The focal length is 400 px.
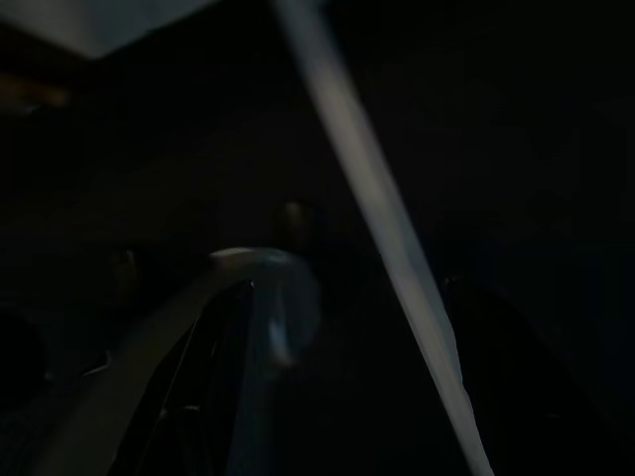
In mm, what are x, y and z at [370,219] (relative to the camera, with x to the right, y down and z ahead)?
(84, -20, 616)

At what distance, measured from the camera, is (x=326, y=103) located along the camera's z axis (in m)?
0.591

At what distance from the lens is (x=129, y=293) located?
0.640m

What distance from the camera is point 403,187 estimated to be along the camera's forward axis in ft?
1.989

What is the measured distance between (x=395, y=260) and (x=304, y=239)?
0.484ft

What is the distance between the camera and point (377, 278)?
2.062 ft

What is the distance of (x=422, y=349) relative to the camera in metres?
0.651

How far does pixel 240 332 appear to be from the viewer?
9.3 cm

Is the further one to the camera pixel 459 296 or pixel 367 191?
pixel 367 191

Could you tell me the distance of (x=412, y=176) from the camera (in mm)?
603

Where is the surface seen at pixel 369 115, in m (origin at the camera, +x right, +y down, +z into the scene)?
(0.079, -0.175, 0.590)

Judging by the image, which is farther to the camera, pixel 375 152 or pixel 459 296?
pixel 375 152

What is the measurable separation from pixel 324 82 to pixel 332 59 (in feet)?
0.113

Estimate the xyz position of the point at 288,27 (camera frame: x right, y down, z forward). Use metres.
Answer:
(-0.041, -0.302, 0.579)

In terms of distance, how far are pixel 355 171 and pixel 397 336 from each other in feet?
0.908

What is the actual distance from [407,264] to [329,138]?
0.230m

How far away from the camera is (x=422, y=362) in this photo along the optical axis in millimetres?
653

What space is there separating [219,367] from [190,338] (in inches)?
0.44

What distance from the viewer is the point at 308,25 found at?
1.895 ft

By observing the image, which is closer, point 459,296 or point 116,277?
point 459,296

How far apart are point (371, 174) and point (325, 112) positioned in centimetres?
11.5
